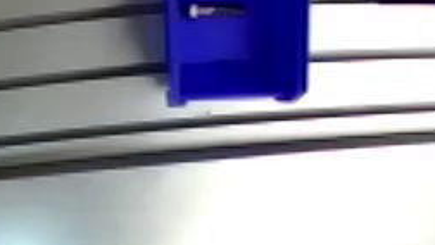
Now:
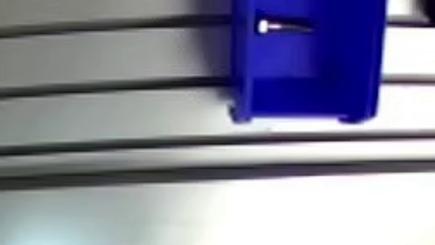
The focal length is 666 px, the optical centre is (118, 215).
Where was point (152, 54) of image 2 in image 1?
[90, 45]
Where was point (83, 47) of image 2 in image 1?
[23, 43]
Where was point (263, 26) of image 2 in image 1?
[193, 11]
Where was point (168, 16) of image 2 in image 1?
[102, 7]
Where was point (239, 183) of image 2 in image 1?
[182, 167]
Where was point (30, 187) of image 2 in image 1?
out of view
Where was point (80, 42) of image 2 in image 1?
[20, 38]
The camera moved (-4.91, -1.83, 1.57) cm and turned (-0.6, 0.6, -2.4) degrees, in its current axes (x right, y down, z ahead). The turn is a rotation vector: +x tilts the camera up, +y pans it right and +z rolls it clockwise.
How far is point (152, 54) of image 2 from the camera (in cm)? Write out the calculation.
Match in image 1: (90, 45)
Lens distortion: too large to triangulate
Estimated depth ≈ 50.9 cm
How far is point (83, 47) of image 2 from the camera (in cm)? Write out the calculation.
Match in image 1: (23, 43)
Lens distortion: too large to triangulate
Estimated depth ≈ 50.8 cm
